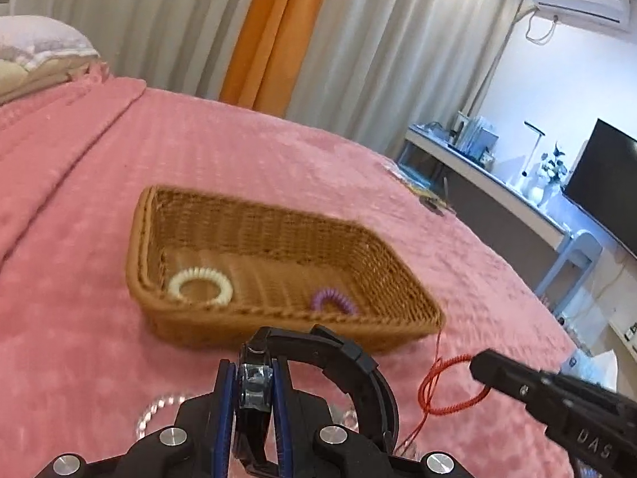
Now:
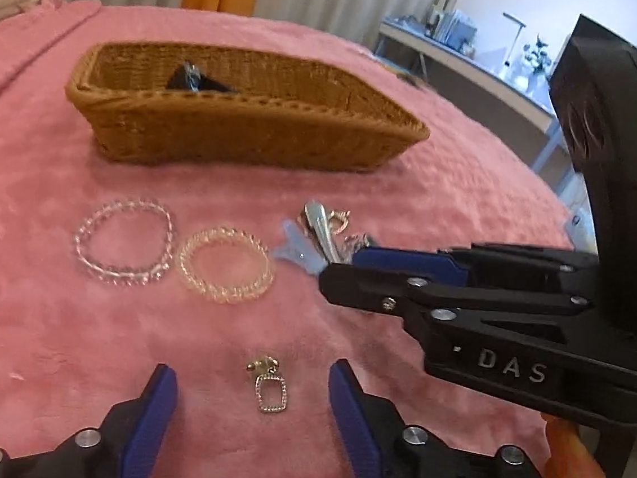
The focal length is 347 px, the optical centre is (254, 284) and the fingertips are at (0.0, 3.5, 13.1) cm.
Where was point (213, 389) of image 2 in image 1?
out of view
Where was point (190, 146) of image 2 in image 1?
[234, 338]
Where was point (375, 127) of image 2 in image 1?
[399, 331]
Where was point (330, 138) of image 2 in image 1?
[358, 338]
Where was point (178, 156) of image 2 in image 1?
[223, 345]
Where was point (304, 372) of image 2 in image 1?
out of view
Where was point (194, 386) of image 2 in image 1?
out of view
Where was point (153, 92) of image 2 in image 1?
[211, 305]
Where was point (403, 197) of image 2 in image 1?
[412, 380]
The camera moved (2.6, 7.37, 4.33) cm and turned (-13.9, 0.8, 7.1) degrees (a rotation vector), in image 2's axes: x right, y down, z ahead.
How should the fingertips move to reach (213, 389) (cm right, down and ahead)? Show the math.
In image 1: out of view, so can't triangulate
Depth by eye ≈ 13.1 cm
Right of the camera = (x - centre x) × depth / focal length = (213 - 254) × 13.1 / 347 = -1.5 cm
Down from the camera = (y - centre y) × depth / focal length = (389 - 284) × 13.1 / 347 = 4.0 cm
From the fingertips = (right, down, depth) - fingertips = (-1.5, 4.0, 13.1) - (0.0, 3.5, 13.1) = (-1.5, 0.5, 0.0) cm
Between the fingers? yes
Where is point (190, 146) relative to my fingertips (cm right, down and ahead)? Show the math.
In image 1: (234, 338)
Lens distortion: too large to triangulate
Depth by eye ≈ 22.0 cm
Right of the camera ≈ -4.4 cm
Down from the camera ≈ -9.3 cm
From the fingertips = (right, down, depth) - fingertips = (-4.4, -9.3, 22.0) - (0.0, 3.5, 13.1) = (-4.4, -12.8, 8.9) cm
Between the fingers? no
